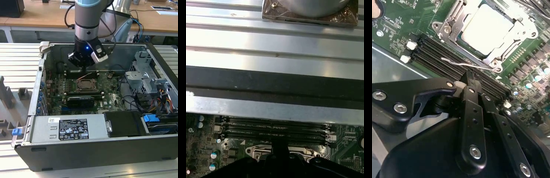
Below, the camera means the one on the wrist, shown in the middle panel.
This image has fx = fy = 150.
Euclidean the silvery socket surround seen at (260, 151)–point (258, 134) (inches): 0.9
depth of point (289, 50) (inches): 9.5
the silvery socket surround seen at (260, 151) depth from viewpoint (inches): 7.6
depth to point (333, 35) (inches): 9.8
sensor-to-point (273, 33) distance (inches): 9.7
